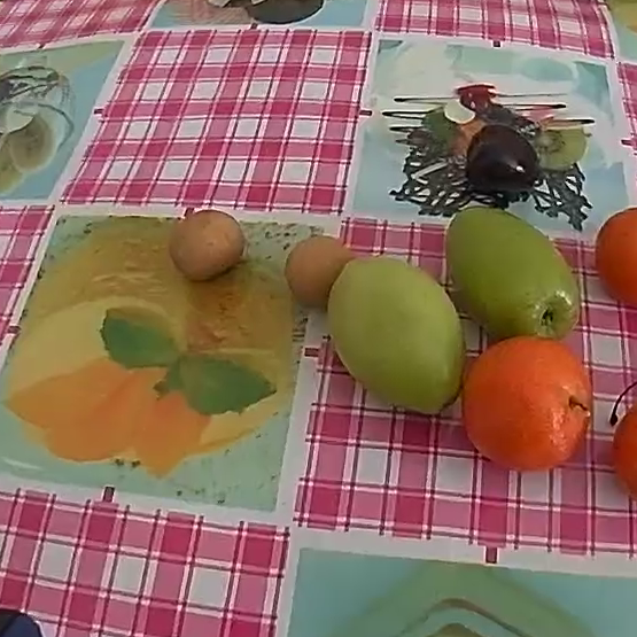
Rotate the picture 90 degrees clockwise: which edge, bottom or top, is the green fruit seen at (507, 274) now closer to?
A) top
B) bottom
B)
Sorting the image centre and the green fruit seen at (507, 274) by x descending, which comes first, the object or the centre?
A) the object
B) the centre
A)
With y measured downward from the top of the image, whose center has the lower y number, the green fruit seen at (507, 274) or the orange seen at (527, 398)?
A) the orange
B) the green fruit
B)
In a per-half count of items, which half's total, right or left, does the orange seen at (527, 398) add to?
A) right
B) left
A)
